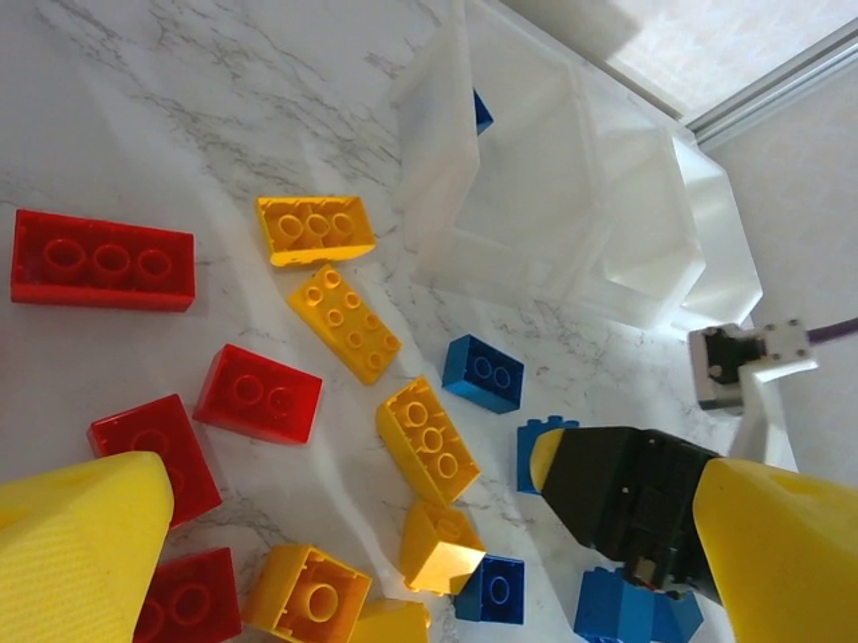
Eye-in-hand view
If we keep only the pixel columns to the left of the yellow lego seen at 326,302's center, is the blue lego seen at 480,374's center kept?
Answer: no
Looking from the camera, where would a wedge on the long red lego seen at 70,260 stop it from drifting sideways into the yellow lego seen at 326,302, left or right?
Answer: right
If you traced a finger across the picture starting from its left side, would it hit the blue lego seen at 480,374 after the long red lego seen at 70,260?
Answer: yes
